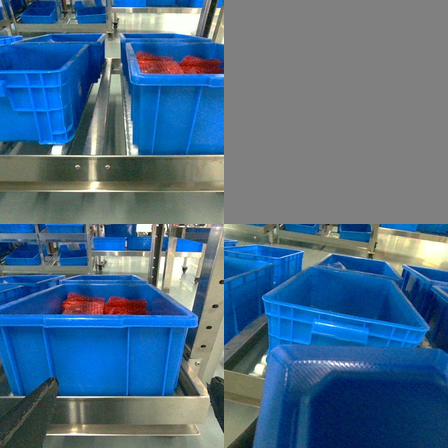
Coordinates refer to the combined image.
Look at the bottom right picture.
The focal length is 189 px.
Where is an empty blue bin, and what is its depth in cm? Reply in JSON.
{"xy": [340, 324], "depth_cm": 34.8}
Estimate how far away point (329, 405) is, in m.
0.086
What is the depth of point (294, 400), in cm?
8.8
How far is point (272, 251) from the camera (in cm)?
117.0
